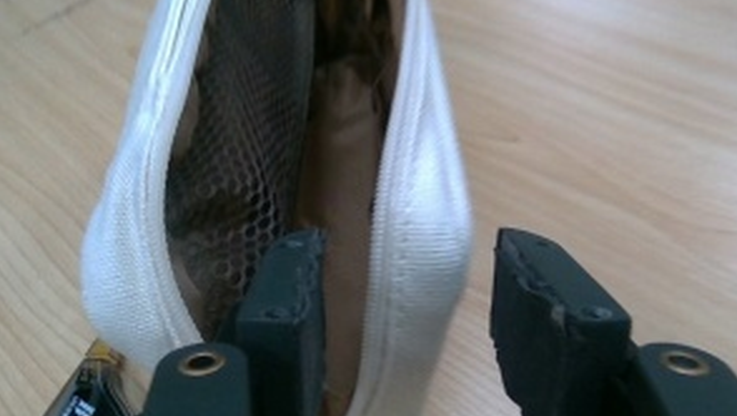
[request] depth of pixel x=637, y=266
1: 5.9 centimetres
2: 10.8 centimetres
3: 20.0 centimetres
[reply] 3
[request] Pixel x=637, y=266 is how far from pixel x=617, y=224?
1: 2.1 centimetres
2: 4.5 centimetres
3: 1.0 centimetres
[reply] 1
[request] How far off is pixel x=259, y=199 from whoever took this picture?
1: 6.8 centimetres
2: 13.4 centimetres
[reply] 2
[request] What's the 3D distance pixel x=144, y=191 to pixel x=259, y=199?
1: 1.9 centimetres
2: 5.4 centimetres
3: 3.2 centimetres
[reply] 3
